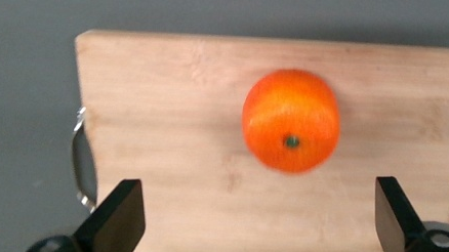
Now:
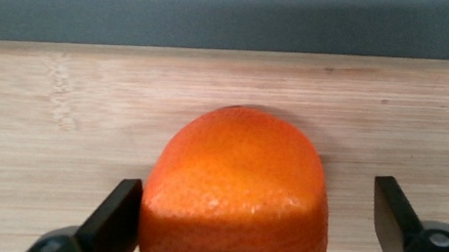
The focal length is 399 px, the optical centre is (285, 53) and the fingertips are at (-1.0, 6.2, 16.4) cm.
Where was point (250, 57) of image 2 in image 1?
[304, 44]
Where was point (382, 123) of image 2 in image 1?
[376, 81]
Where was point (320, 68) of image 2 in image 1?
[343, 49]
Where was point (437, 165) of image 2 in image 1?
[407, 106]
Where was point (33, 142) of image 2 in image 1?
[177, 91]
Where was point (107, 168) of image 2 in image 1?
[218, 107]
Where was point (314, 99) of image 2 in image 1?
[339, 67]
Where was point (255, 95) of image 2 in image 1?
[306, 64]
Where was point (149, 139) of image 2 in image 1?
[244, 90]
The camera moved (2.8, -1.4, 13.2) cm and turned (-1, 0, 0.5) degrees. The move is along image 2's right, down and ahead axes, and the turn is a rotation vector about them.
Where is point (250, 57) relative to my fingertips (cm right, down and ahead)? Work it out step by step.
Same point in image 1: (304, 44)
Lens distortion: small
Corrected for the turn = (304, 44) rotated by (1, 0, -0.5) degrees = (304, 37)
Parallax in x = 304 - 250 = 54 px
Pixels from centre = 304 - 285 = 19 px
Depth = (focal length * move right - pixels from centre * move ahead) / parallax = (399 * 2.8 - 19 * 13.2) / 54 = (1117.2 - 250.8) / 54 = 866.4 / 54 = 16.0 cm
Right of the camera = (x - centre x) * depth / focal length = (250 - 285) * 16.0 / 399 = -1.4 cm
Down from the camera = (y - centre y) * depth / focal length = (57 - 53) * 16.0 / 399 = 0.2 cm
From the fingertips = (right, down, depth) - fingertips = (-1.4, 0.2, 16.0) - (-1.0, 6.2, 16.4) = (-0.4, -6.0, -0.4) cm
Between the fingers? no
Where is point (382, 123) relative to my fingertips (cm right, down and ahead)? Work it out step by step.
Same point in image 1: (376, 81)
Lens distortion: small
Corrected for the turn = (376, 81) rotated by (1, 0, -0.5) degrees = (376, 73)
Parallax in y = 73 - 123 = -50 px
Pixels from centre = 73 - 53 = 20 px
Depth = (focal length * move down - pixels from centre * move ahead) / parallax = (399 * (-1.4) - 20 * 13.2) / (-50) = (-558.6 - 264) / (-50) = -822.6 / (-50) = 16.5 cm
Right of the camera = (x - centre x) * depth / focal length = (382 - 285) * 16.5 / 399 = 4.0 cm
Down from the camera = (y - centre y) * depth / focal length = (123 - 53) * 16.5 / 399 = 2.9 cm
From the fingertips = (right, down, depth) - fingertips = (4.0, 2.9, 16.5) - (-1.0, 6.2, 16.4) = (5.0, -3.3, 0.1) cm
Between the fingers? no
